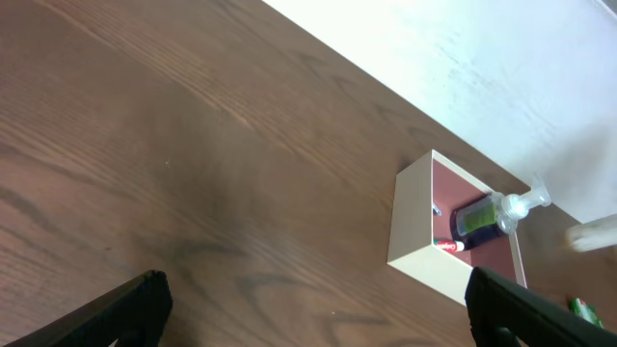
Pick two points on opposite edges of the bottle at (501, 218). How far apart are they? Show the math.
Real span ≈ 7.2 cm
Edges: (492, 193), (508, 235)
Apparent span = √((508 − 492)² + (235 − 193)²) = 45 px
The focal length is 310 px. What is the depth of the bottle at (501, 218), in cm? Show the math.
Distance = focal length × real span ÷ apparent span = 310 × 7.2 ÷ 45 = 49.6 cm
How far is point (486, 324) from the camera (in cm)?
8.5
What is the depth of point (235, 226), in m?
0.39
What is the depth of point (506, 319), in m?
0.08
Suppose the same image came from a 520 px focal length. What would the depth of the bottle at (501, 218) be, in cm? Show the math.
Distance = focal length × real span ÷ apparent span = 520 × 7.2 ÷ 45 = 83.2 cm
